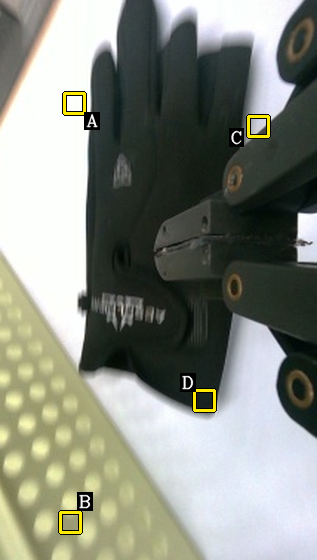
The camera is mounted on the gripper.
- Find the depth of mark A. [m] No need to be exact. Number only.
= 0.21
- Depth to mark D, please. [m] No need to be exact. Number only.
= 0.16
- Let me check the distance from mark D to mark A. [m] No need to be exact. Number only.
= 0.20
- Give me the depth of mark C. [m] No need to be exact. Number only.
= 0.15
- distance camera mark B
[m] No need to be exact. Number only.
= 0.15
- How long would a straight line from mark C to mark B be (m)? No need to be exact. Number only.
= 0.21
